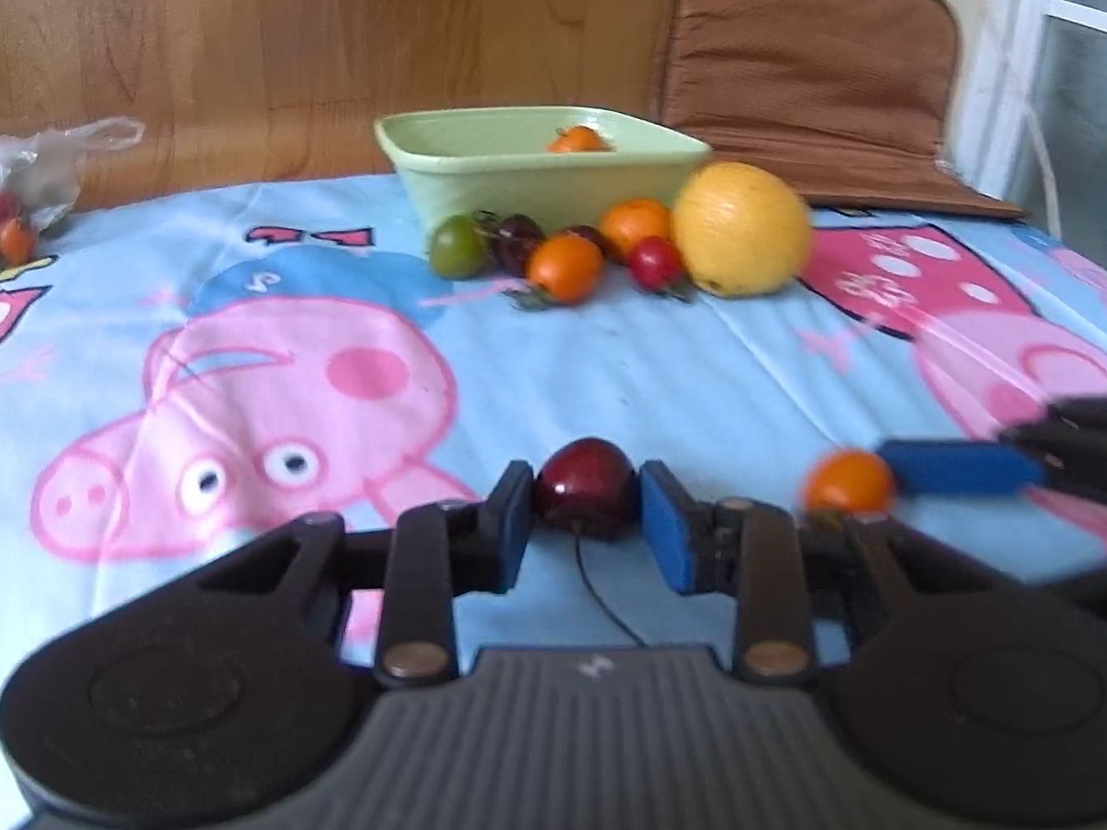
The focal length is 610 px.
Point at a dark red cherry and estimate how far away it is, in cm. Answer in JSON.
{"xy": [585, 485], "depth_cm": 14.6}
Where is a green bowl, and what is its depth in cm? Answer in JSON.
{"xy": [499, 174], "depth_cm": 27.3}
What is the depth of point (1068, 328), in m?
0.297
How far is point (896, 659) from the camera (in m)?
0.054
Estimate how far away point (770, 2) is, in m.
0.483
